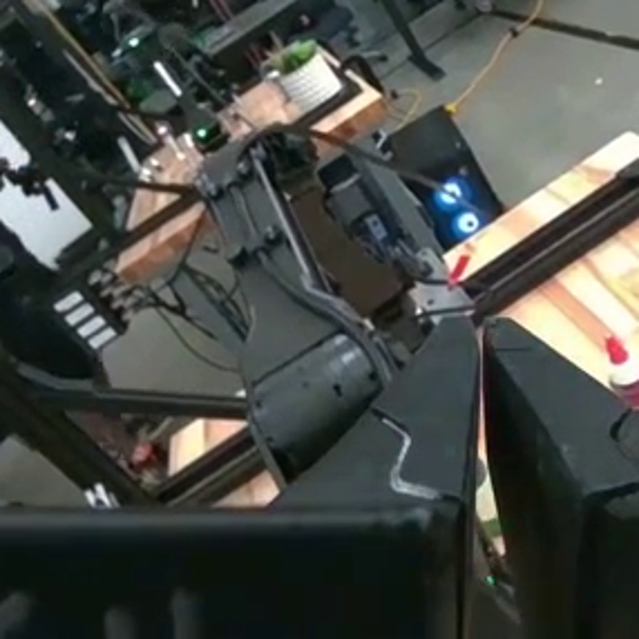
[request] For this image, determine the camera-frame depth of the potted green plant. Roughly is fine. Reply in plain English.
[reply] The range from the camera to the potted green plant is 76 inches.
